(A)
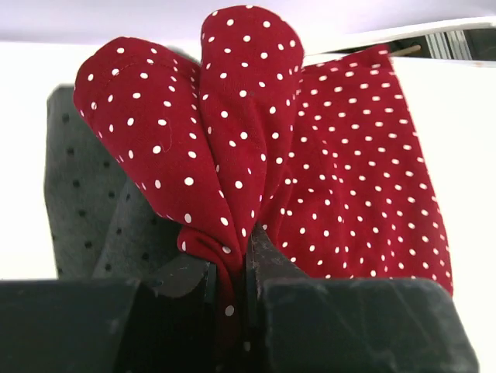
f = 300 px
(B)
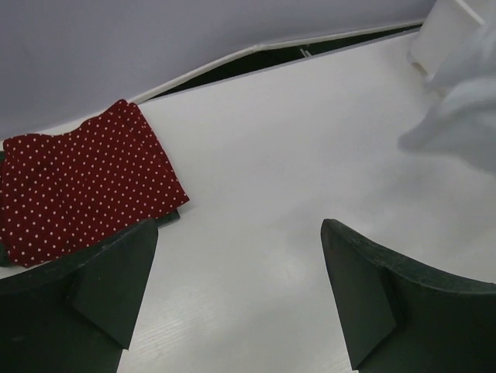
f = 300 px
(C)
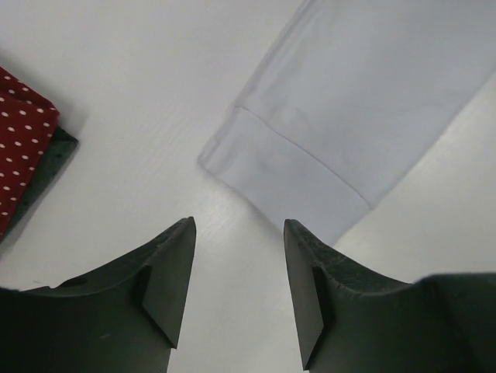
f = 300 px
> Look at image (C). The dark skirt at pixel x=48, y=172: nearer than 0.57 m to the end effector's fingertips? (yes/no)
Yes
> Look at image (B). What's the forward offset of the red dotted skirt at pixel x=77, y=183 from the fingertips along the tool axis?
0.207 m
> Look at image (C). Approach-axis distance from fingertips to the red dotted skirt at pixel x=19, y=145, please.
0.102 m
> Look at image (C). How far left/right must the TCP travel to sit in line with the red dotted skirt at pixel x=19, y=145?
0.182 m to the left
